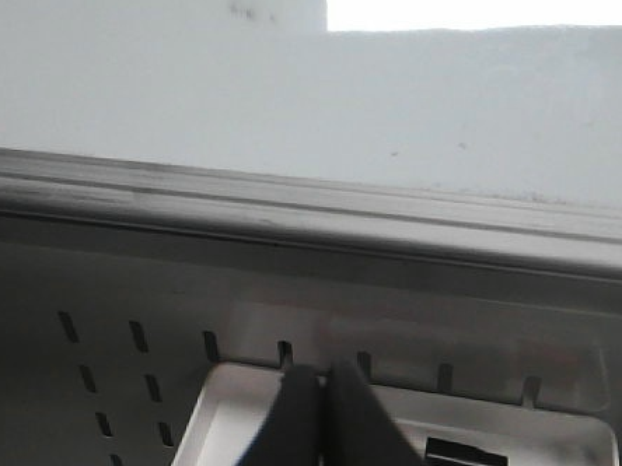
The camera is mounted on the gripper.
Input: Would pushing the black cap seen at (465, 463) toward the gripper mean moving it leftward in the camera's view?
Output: yes
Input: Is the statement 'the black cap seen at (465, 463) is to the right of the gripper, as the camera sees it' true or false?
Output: true
